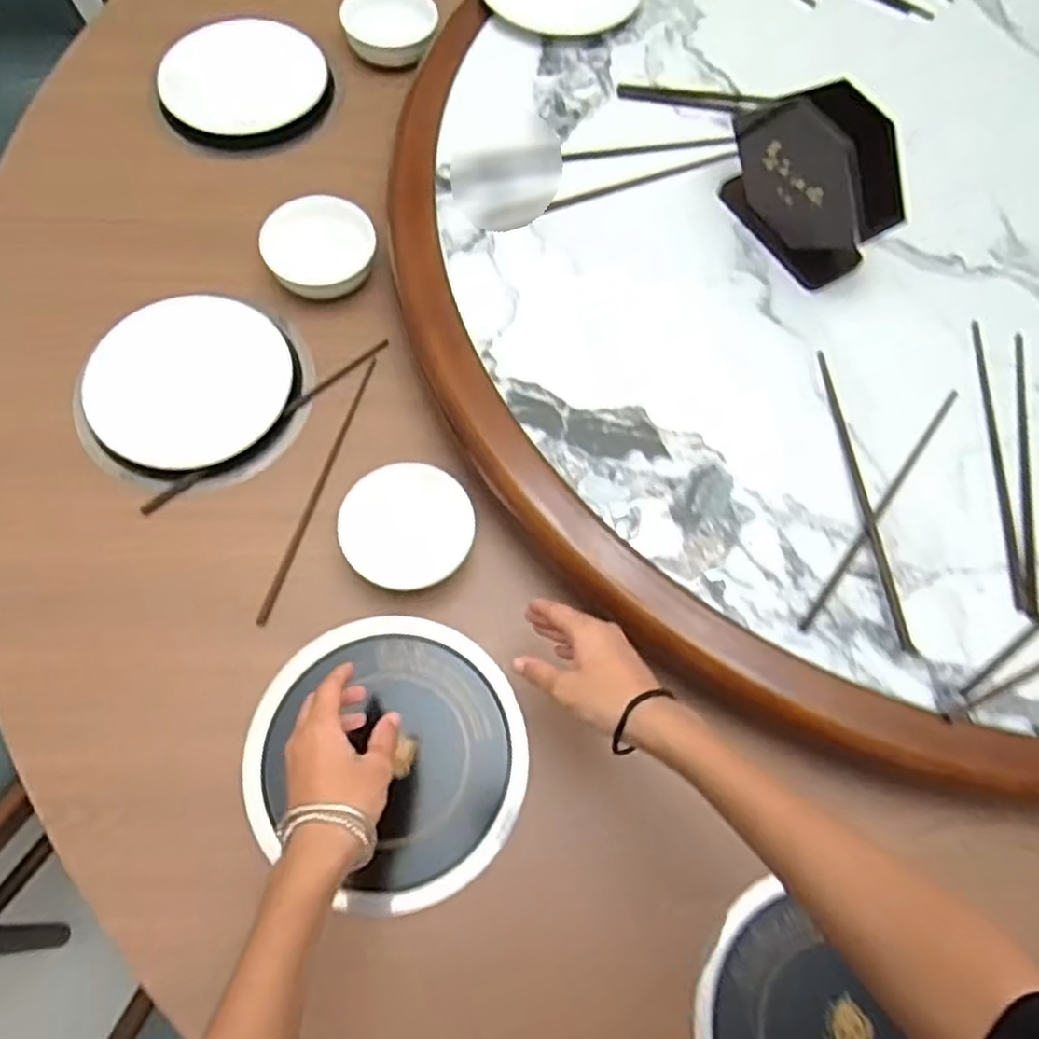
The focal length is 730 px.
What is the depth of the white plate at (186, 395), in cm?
69.4
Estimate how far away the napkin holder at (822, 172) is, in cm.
66.7
